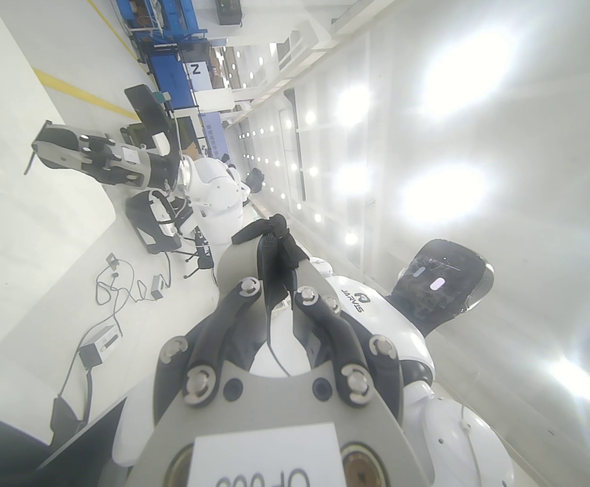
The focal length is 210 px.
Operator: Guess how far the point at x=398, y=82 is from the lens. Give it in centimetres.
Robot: 371.0 cm.
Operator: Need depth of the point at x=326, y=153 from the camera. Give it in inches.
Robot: 219.0 in.
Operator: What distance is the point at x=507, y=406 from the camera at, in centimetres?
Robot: 341.7 cm.
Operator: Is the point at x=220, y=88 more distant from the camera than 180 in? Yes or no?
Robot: Yes.
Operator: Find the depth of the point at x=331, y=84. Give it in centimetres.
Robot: 492.8 cm.
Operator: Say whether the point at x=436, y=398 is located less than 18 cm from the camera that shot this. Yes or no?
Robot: No.
